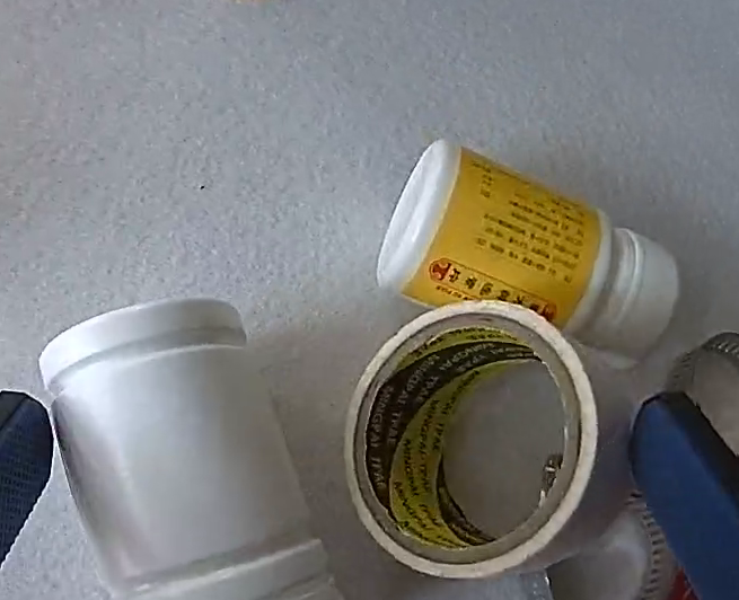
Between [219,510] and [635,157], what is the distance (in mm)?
158

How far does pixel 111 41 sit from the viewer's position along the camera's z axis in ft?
0.553

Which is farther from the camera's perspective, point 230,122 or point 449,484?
point 230,122

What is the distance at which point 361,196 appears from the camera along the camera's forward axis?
168 mm

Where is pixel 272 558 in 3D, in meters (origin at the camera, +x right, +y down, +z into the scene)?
(-0.014, 0.040, 0.102)

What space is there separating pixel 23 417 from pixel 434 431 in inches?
3.11

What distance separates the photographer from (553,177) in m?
0.184

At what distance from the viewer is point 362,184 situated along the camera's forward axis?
0.169 metres

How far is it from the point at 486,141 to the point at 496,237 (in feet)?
0.194

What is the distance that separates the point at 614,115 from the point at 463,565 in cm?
14.9

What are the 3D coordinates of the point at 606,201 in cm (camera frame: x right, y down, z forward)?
(6.7, -2.6, 18.6)

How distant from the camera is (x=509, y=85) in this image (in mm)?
193

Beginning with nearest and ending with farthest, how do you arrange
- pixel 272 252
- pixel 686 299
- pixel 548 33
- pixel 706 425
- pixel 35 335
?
pixel 706 425 → pixel 35 335 → pixel 272 252 → pixel 686 299 → pixel 548 33

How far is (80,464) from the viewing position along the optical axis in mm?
102

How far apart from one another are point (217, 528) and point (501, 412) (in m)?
0.073

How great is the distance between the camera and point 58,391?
0.348 feet

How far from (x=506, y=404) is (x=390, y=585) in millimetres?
47

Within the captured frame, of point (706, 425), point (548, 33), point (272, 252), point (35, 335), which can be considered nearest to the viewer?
point (706, 425)

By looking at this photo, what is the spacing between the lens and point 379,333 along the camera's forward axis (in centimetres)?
15.6

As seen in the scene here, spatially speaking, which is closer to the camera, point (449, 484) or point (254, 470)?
point (254, 470)

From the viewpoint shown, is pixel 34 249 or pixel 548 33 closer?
pixel 34 249

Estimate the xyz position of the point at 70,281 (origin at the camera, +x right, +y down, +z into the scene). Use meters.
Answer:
(-0.066, -0.003, 0.143)

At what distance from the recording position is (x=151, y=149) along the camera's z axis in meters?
0.160
